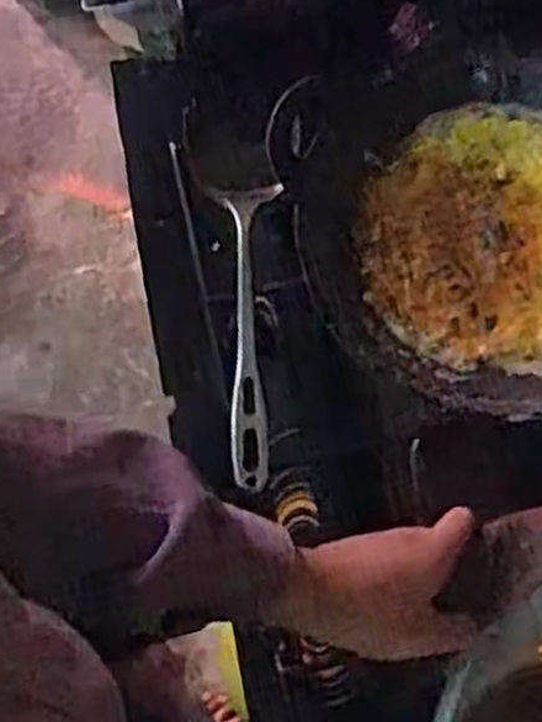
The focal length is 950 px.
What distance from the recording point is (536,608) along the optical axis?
24.12 inches

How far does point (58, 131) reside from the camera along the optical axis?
1640 mm

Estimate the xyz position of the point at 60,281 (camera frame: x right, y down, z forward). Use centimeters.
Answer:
(-34.7, -13.4, 158.2)

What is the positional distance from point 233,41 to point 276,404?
39.7cm

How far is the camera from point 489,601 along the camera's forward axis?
567 millimetres

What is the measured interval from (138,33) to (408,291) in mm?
450

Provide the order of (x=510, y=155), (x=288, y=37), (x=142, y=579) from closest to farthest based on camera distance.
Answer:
(x=142, y=579) → (x=510, y=155) → (x=288, y=37)

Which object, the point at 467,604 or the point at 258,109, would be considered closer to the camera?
the point at 467,604

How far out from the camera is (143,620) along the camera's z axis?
0.461 metres

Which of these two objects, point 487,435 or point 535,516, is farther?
point 487,435

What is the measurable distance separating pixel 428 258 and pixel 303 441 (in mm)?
177

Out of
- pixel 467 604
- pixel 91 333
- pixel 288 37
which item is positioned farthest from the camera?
pixel 91 333

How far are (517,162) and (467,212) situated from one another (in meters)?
0.059

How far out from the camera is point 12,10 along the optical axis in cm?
173.5

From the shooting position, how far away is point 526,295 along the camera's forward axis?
0.705 meters

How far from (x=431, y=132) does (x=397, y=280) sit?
135mm

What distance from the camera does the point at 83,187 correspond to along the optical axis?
1593mm

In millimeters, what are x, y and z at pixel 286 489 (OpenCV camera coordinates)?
(13, 100, 760)

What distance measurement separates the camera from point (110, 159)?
1.588 metres

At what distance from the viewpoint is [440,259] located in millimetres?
722

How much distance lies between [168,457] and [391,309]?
0.925 ft

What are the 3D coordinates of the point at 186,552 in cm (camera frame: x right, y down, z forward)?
(-3.9, 9.0, 46.3)

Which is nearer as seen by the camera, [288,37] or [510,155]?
[510,155]
